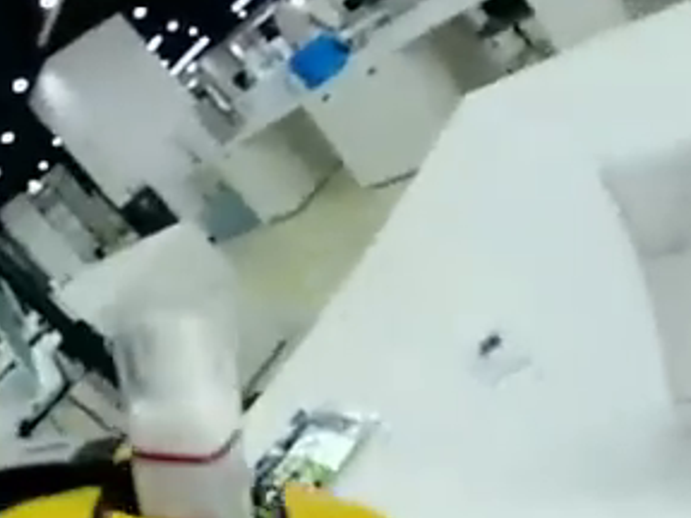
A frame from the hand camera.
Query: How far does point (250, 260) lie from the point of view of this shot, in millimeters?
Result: About 3612 mm.
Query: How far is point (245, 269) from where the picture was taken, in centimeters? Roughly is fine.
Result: About 351 cm.
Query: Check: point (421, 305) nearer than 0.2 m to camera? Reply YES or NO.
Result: NO.
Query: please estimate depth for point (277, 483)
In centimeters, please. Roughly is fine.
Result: About 45 cm.
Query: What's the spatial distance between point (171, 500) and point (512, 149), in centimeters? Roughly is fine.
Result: About 72 cm.
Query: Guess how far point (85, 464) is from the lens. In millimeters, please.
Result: About 160 mm.
